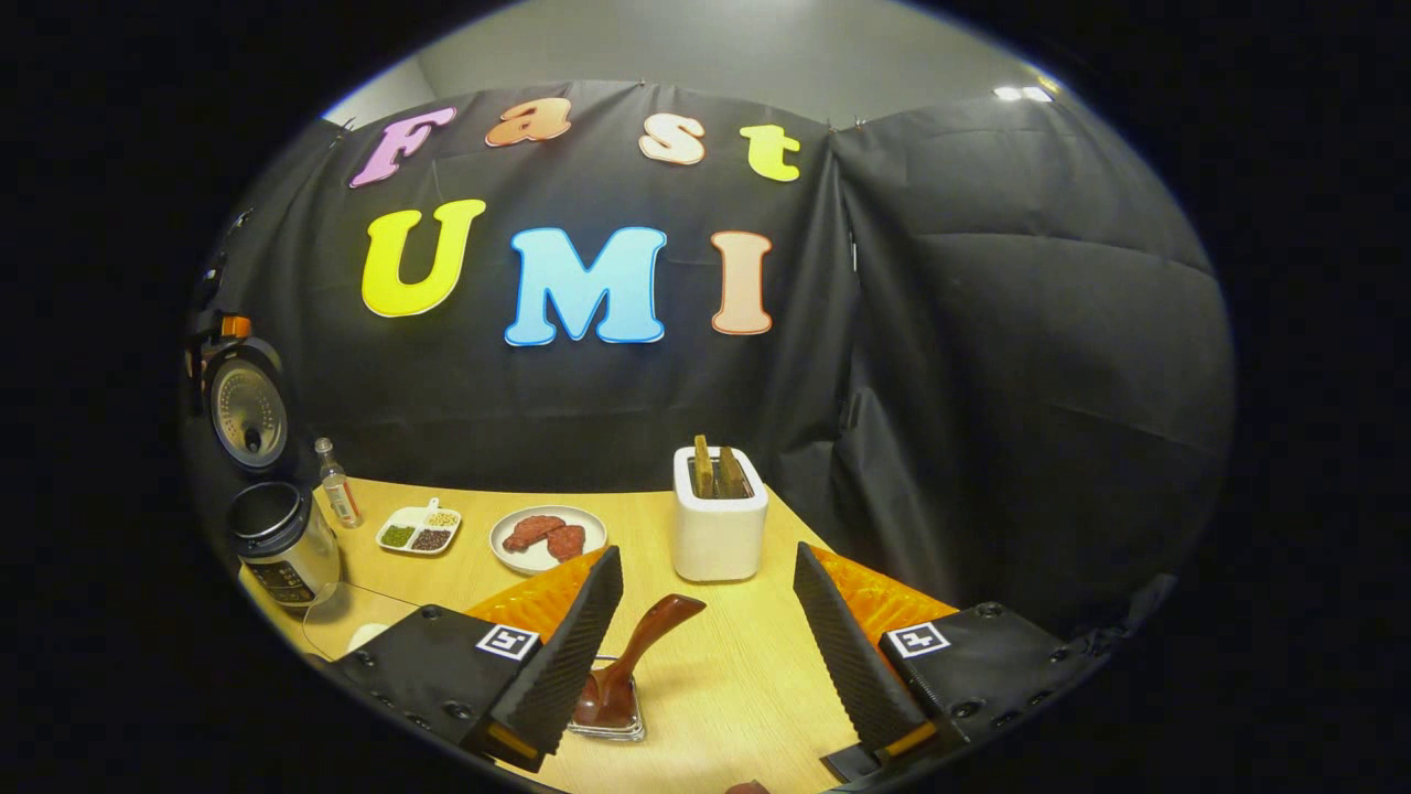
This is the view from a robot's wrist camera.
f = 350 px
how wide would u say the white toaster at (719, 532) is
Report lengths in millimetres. 111 millimetres
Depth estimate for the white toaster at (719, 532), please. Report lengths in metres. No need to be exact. 0.41 metres
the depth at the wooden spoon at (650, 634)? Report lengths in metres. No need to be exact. 0.20 metres
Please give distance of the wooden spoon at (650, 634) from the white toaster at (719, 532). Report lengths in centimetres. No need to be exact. 22 centimetres
